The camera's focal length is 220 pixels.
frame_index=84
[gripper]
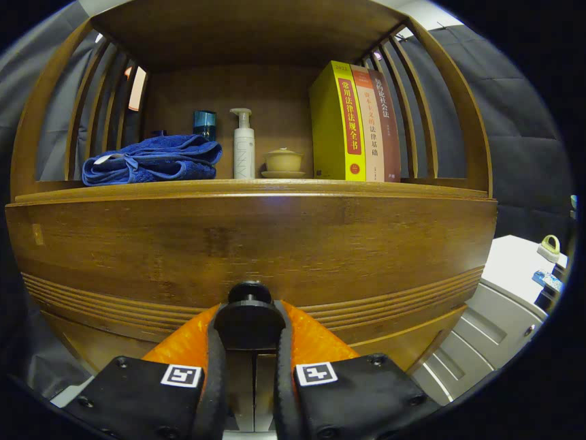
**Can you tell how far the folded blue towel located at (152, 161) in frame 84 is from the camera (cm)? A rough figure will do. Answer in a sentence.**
The folded blue towel located at (152, 161) in frame 84 appears at a camera distance of 22 cm.

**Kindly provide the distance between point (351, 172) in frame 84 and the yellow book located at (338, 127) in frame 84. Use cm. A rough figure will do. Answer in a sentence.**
A straight line from point (351, 172) in frame 84 to the yellow book located at (338, 127) in frame 84 would be 10 cm long.

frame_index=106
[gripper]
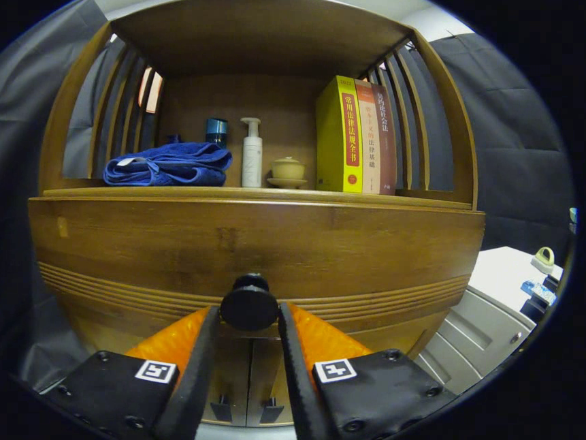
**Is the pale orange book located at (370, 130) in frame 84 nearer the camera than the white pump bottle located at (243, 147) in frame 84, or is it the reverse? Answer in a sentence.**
Out of the pale orange book located at (370, 130) in frame 84 and the white pump bottle located at (243, 147) in frame 84, closest to the camera is the pale orange book.

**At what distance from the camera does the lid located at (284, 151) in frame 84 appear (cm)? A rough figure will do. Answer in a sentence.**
The camera is separated from the lid located at (284, 151) in frame 84 by 44 cm.

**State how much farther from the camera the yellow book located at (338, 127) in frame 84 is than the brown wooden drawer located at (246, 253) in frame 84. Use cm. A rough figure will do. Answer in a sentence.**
The front-to-back separation from the brown wooden drawer located at (246, 253) in frame 84 back to the yellow book located at (338, 127) in frame 84 is 23 cm.

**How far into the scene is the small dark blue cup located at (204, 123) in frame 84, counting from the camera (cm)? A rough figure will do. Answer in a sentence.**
As far as I can tell, the small dark blue cup located at (204, 123) in frame 84 is 42 cm from the camera.

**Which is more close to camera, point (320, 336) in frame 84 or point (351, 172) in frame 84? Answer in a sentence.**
Between point (351, 172) in frame 84 and point (320, 336) in frame 84, the nearer to the camera turns out to be point (320, 336) in frame 84.

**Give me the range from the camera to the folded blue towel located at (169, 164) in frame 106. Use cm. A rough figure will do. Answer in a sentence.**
The picture puts the folded blue towel located at (169, 164) in frame 106 at a depth of 25 cm.

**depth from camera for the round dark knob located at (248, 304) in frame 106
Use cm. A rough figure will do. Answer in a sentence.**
The distance from the camera to the round dark knob located at (248, 304) in frame 106 comes out to 13 cm.

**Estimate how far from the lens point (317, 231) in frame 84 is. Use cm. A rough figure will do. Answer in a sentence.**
Relative to the camera, point (317, 231) in frame 84 sits at a depth of 15 cm.

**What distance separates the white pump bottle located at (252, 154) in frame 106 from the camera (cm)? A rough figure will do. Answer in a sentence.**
Relative to the camera, the white pump bottle located at (252, 154) in frame 106 sits at a depth of 51 cm.

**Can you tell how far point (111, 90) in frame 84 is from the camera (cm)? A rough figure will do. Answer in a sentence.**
Point (111, 90) in frame 84 sits 26 cm from the camera.

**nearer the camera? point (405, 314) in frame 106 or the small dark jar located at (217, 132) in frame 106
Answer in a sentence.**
Comparing point (405, 314) in frame 106 and the small dark jar located at (217, 132) in frame 106, the smaller distance from the camera belongs to point (405, 314) in frame 106.

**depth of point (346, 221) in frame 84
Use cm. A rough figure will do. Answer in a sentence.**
The distance between the lens and point (346, 221) in frame 84 is 15 cm.

